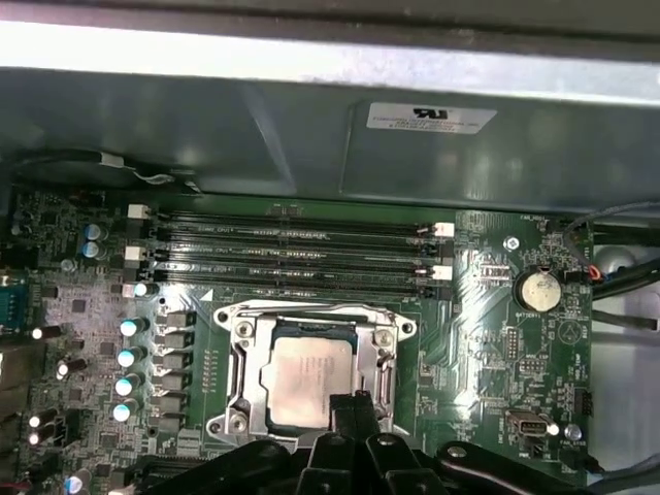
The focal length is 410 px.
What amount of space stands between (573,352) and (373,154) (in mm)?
158

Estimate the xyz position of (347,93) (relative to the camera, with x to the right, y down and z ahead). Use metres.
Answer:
(0.003, -0.026, 0.067)

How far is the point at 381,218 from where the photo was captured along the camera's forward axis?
21.0 cm

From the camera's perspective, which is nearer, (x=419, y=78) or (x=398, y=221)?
(x=419, y=78)

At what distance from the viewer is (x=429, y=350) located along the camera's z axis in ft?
0.68

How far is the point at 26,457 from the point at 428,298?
215 millimetres

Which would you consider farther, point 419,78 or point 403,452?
point 403,452

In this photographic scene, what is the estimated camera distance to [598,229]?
22.5 cm

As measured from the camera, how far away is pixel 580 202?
189 millimetres

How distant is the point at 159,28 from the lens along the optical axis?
6.3cm

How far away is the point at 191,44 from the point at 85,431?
0.21m

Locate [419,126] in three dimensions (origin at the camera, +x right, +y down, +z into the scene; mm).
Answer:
(24, -34, 110)

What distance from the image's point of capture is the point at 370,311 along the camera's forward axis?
20.6 centimetres

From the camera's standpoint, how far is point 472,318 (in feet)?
0.69

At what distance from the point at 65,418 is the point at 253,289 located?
108 millimetres

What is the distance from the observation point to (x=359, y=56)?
63 mm

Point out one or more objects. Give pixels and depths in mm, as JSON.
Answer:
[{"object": "cpu cover", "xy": [309, 316], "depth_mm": 207}, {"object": "motherboard", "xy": [496, 331], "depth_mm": 209}]

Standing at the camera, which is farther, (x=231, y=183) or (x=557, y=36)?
(x=231, y=183)
